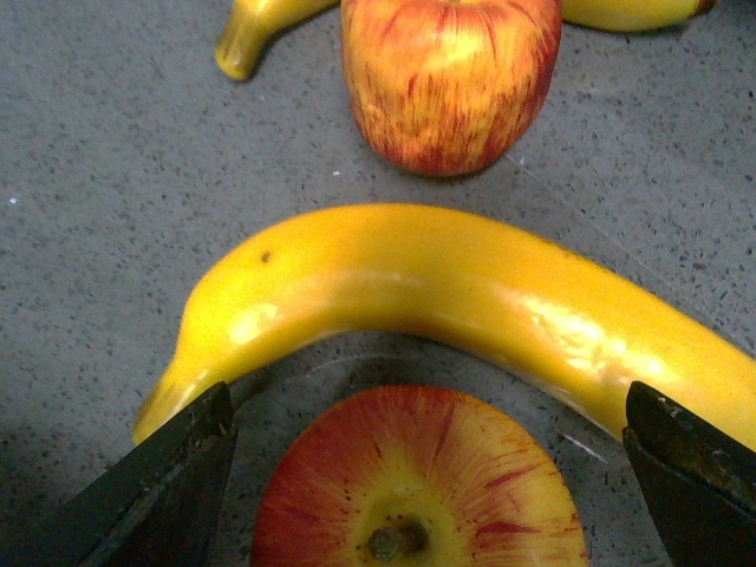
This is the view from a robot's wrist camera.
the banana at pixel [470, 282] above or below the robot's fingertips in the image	Above.
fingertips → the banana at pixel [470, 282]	1.5 in.
